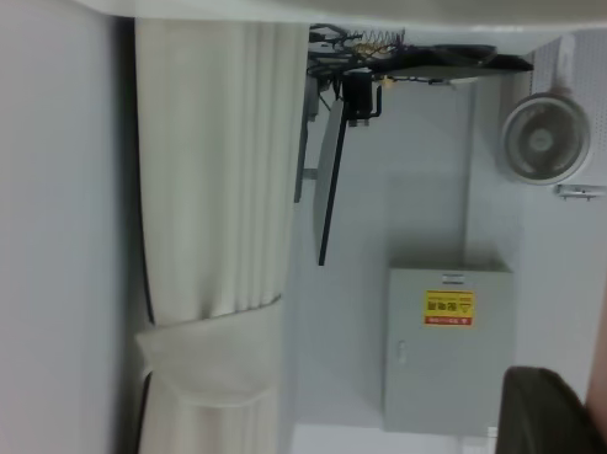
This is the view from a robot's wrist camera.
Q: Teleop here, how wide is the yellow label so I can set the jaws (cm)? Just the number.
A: 27
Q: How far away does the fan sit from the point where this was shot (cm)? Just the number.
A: 281
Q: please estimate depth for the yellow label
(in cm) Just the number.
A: 432
